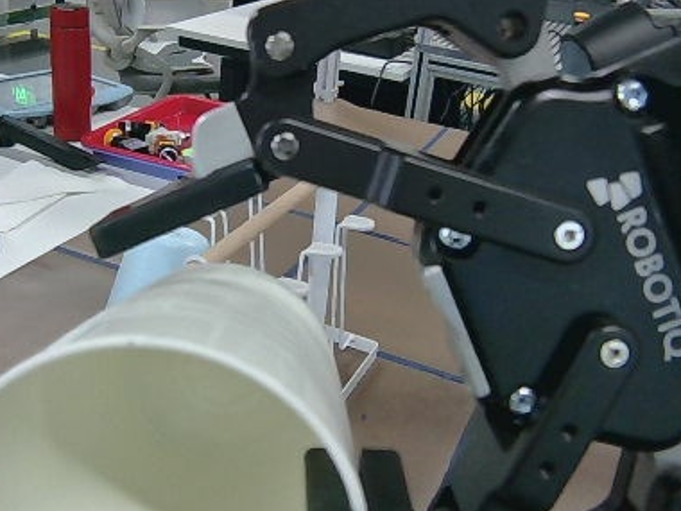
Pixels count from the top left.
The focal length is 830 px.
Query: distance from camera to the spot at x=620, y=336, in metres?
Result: Around 0.169 metres
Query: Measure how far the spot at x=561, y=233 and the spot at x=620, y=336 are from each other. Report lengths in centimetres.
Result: Around 2.4 centimetres
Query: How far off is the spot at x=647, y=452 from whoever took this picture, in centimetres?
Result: Around 18.3 centimetres
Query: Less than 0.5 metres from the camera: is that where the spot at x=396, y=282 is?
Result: No
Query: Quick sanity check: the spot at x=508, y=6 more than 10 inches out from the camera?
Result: No
